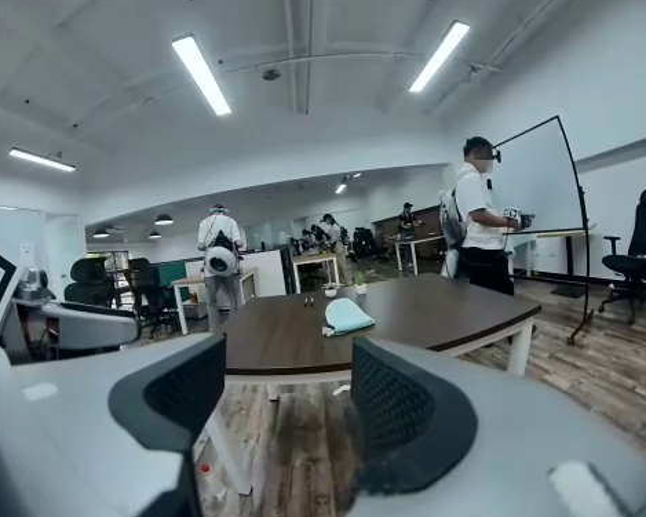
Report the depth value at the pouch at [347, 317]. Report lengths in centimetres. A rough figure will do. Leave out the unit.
79
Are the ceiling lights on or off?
They are on.
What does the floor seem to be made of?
The floor seems to be made of wood or wood-look planks.
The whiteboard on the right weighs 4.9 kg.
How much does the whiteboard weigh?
The whiteboard weighs 4.9 kg.
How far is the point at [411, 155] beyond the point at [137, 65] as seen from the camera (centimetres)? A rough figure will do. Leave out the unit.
212
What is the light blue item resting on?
The dark brown tabletop.
